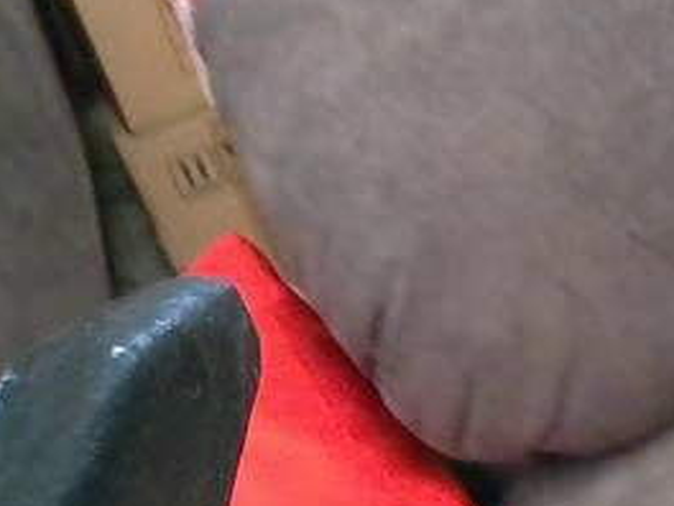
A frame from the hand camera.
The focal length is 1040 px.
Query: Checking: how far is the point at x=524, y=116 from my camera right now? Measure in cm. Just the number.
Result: 31.4
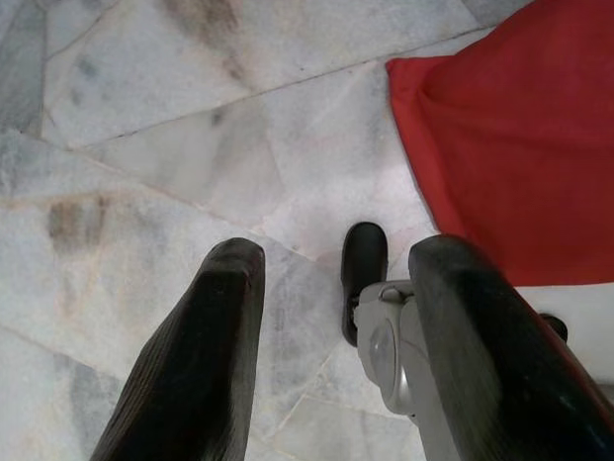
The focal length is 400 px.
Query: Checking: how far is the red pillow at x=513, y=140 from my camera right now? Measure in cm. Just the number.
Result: 47.0
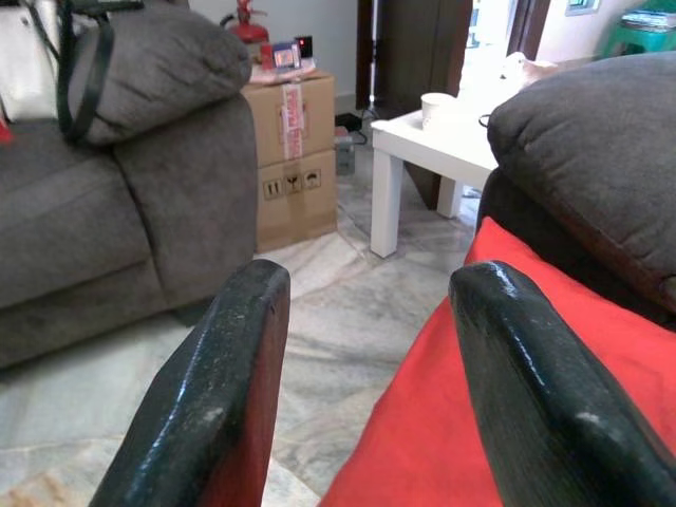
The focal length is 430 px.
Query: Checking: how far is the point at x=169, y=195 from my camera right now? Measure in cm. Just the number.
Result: 72.3
